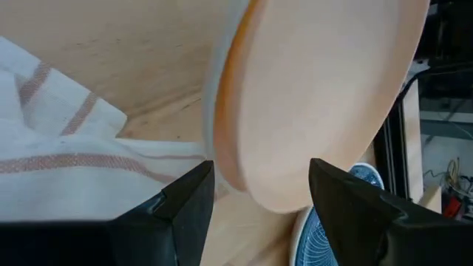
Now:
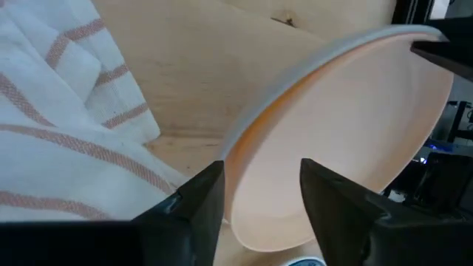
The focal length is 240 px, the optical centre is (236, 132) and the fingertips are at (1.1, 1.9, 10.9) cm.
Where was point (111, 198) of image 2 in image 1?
[83, 202]
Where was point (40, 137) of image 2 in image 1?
out of view
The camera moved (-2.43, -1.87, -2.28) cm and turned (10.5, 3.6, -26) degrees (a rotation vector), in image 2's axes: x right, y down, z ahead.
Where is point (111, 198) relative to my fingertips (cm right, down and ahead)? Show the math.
Match in image 1: (83, 202)
Lens distortion: small
With the camera's turn undone = (83, 202) rotated by (-10.5, -3.6, 26) degrees = (26, 168)
Shift in x = 26 - 111 = -85 px
Pixels from centre = 26 - 236 = -210 px
Depth = (focal length * move right - pixels from centre * move ahead) / shift = (240 * (-2.43) - (-210) * (-2.28)) / (-85) = (-583.2 - 478.8) / (-85) = -1062 / (-85) = 12.5 cm
Right of the camera = (x - centre x) * depth / focal length = (111 - 236) * 12.5 / 240 = -6.5 cm
Down from the camera = (y - centre y) * depth / focal length = (198 - 132) * 12.5 / 240 = 3.4 cm
From the fingertips = (right, down, depth) - fingertips = (-6.5, 3.4, 12.5) - (1.1, 1.9, 10.9) = (-7.6, 1.5, 1.6) cm
Between the fingers? no
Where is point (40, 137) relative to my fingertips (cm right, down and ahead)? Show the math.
Match in image 1: out of view, so can't triangulate
Depth ≈ 10.9 cm
Right of the camera = (x - centre x) * depth / focal length = (40 - 236) * 10.9 / 240 = -8.9 cm
Down from the camera = (y - centre y) * depth / focal length = (137 - 132) * 10.9 / 240 = 0.2 cm
From the fingertips = (right, down, depth) - fingertips = (-8.9, 0.2, 10.9) - (1.1, 1.9, 10.9) = (-10.0, -1.7, 0.0) cm
Between the fingers? no
